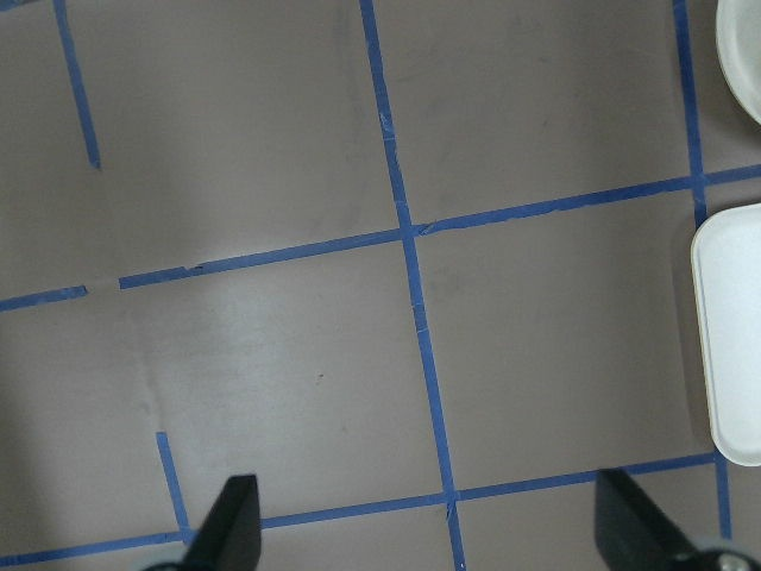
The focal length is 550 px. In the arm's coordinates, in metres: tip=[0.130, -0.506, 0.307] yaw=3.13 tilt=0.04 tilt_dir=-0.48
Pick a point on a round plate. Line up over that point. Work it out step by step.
Round plate: pixel (733, 50)
Going straight down, the gripper lands at: (412, 320)
Error right in the image ≈ 0.248 m
Error up in the image ≈ 0.205 m
Image right, in the arm's axes = (cos(yaw), sin(yaw)) = (cos(3.13), sin(3.13)) = (-1.000, 0.012)
Image up, in the arm's axes = (-sin(yaw), cos(yaw)) = (-0.012, -1.000)
Move = error right × image right + error up × image up = 0.248 × (-1.000, 0.012) + 0.205 × (-0.012, -1.000) = (-0.250, -0.202) m
New position = tip + move = (0.130, -0.506) + (-0.250, -0.202) = (-0.120, -0.708) m
Length of the move = √((-0.250)² + (-0.202)²) = 0.321 m
Lined up already (within 0.02 m)? 0.321 ≥ 0.02, so no
